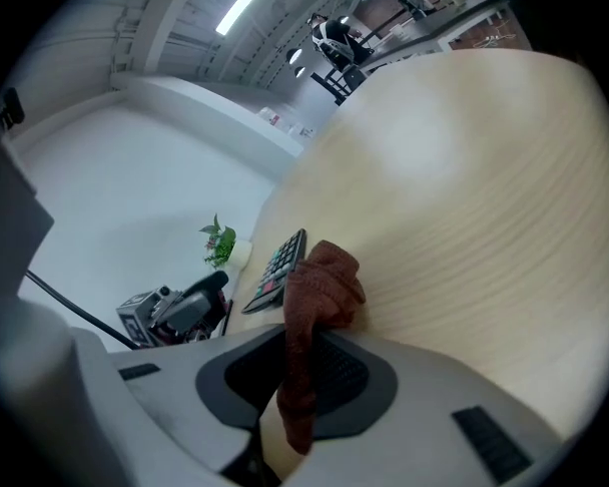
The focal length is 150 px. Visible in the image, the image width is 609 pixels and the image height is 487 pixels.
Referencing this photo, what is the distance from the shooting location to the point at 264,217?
0.687m

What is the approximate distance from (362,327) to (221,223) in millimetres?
802

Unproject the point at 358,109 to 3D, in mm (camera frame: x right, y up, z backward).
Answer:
(158, 395, -345)

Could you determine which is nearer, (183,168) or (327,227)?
(327,227)

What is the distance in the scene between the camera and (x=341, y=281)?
101 mm

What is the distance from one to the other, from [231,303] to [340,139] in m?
0.639

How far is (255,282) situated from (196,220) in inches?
20.29

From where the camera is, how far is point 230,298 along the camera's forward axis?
575mm

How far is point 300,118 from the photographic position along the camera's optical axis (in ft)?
13.845

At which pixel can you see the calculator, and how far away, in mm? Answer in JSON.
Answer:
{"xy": [276, 267], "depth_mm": 252}

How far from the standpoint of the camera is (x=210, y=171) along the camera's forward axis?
2.817 ft

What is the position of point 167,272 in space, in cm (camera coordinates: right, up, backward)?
(-53.0, -10.9, -46.0)

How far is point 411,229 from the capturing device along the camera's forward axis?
0.114 m

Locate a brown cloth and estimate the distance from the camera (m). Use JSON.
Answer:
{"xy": [310, 293], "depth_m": 0.094}

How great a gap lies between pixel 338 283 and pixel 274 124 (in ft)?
6.843

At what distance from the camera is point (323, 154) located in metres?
0.403

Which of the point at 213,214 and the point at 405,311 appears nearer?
the point at 405,311

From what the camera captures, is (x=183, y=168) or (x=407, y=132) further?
(x=183, y=168)

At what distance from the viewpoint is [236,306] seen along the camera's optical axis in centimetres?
45.3
